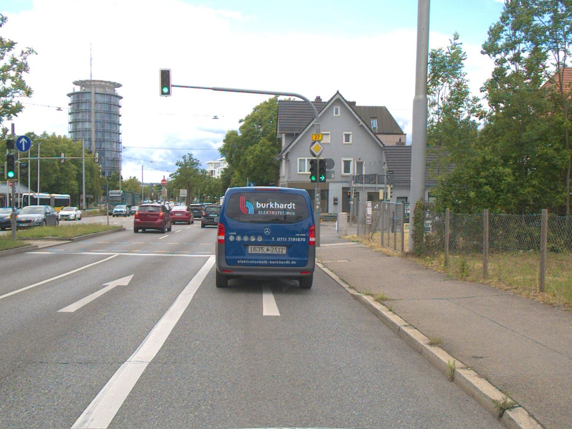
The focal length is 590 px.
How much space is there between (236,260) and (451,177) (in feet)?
25.8

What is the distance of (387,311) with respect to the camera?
8341 millimetres

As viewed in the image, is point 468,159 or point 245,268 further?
point 468,159

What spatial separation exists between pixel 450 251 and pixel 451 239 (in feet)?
1.15

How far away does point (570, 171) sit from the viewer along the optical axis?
1562cm

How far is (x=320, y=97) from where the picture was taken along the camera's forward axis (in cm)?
6487

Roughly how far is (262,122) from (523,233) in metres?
60.9

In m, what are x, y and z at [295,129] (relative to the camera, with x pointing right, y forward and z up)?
(0.93, 60.90, 8.38)

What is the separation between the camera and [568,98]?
53.1 feet

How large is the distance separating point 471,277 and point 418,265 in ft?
8.92

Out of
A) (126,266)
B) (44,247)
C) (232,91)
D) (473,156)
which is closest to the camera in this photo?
(126,266)

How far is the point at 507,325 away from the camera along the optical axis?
7329 mm

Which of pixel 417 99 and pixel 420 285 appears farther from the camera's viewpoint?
pixel 417 99

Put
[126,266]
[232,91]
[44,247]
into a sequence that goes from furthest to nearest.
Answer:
[232,91], [44,247], [126,266]

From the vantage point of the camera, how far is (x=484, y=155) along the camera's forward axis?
52.2 feet

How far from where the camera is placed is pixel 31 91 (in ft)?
53.2

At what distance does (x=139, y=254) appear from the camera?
60.4ft

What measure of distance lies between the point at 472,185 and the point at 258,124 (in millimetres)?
61115

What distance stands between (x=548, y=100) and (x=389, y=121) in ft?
205

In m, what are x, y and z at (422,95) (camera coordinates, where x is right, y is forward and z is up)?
(3.67, 16.03, 3.07)

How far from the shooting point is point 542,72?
51.1ft

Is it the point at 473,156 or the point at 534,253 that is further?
the point at 473,156

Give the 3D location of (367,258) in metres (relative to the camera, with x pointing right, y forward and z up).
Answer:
(2.29, 16.76, -1.19)
